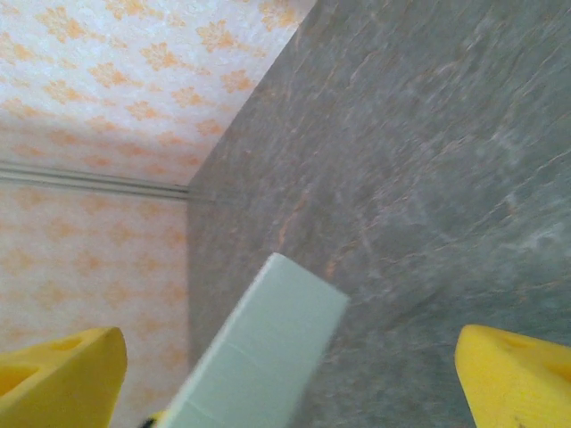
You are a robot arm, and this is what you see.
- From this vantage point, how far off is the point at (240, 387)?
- Roughly 13.7 cm from the viewpoint.
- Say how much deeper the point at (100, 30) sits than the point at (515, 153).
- Depth difference is 24.0 cm.
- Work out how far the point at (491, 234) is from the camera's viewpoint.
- The point at (491, 234) sits about 23.4 cm away.
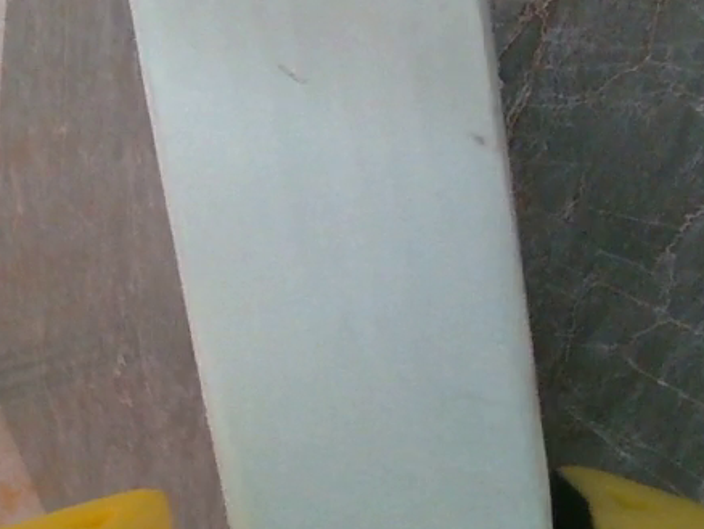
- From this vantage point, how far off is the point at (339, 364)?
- Roughly 7.2 cm from the viewpoint.
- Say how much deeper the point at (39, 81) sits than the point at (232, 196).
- Depth difference is 30.6 cm.
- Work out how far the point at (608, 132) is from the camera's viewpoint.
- The point at (608, 132) sits about 13.9 cm away.
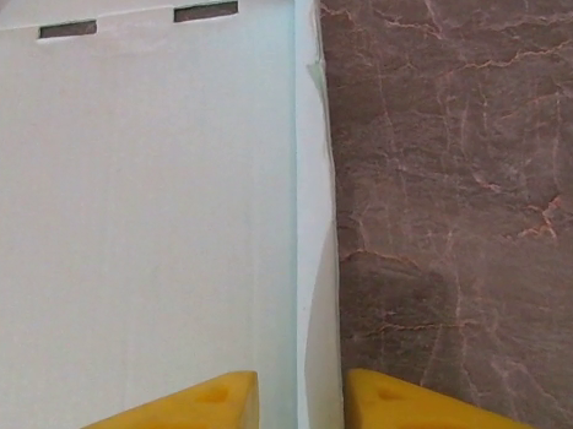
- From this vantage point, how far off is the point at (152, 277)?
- Roughly 12.5 cm from the viewpoint.
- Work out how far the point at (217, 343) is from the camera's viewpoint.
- The point at (217, 343) sits about 11.8 cm away.
